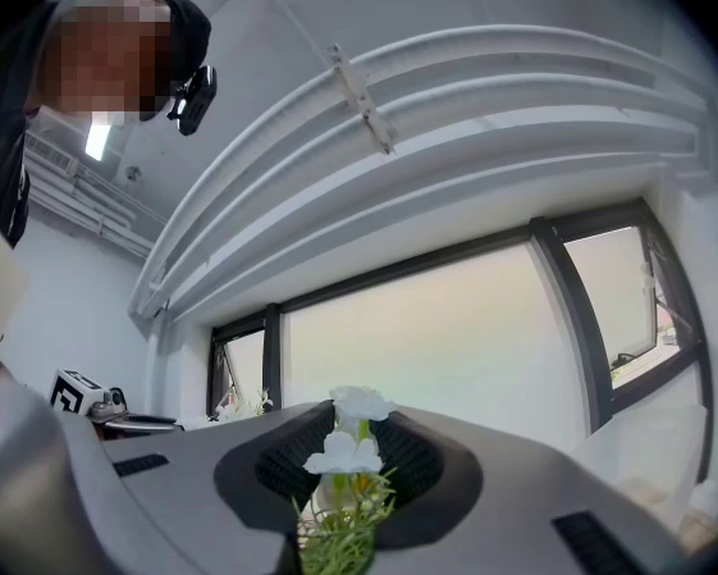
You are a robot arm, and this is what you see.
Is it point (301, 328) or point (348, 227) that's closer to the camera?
point (348, 227)

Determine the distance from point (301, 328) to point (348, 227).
around 69.1 centimeters

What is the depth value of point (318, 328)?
around 110.0 centimeters

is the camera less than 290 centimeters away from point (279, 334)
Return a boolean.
true

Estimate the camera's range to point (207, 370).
around 133.3 centimeters

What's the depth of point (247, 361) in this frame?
around 132.0 centimeters

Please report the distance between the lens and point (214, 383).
around 130.0 centimeters

